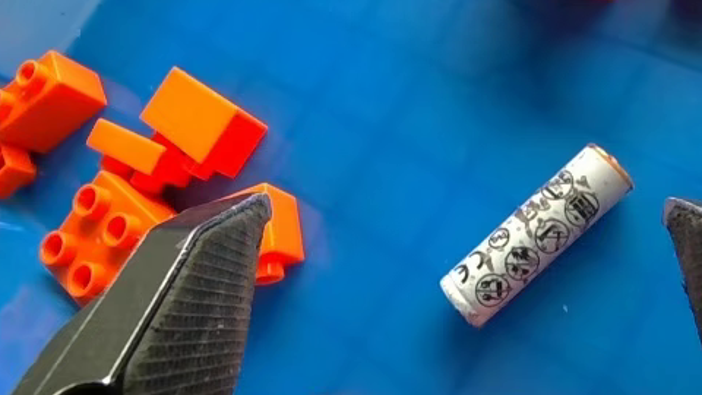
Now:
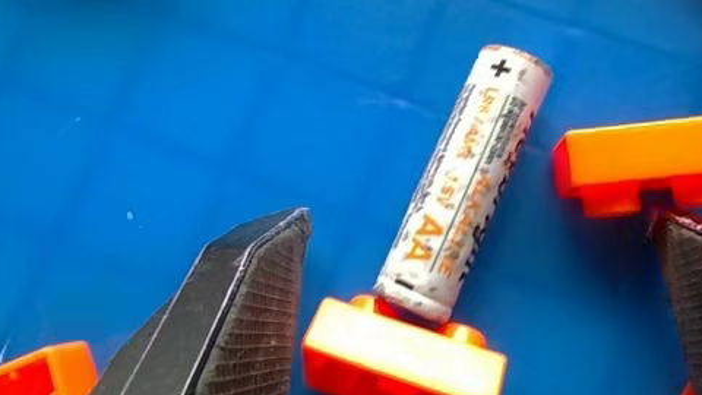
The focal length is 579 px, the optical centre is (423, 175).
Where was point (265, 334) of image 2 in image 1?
on the gripper
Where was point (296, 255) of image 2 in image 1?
on the gripper
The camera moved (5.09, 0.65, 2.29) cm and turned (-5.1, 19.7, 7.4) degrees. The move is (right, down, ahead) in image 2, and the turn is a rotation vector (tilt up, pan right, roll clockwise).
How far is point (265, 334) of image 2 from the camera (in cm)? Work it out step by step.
Match in image 1: it moves with the camera, so can't triangulate
Estimated depth ≈ 7.8 cm
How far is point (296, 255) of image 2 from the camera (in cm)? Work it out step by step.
Match in image 1: it moves with the camera, so can't triangulate
Estimated depth ≈ 9.4 cm
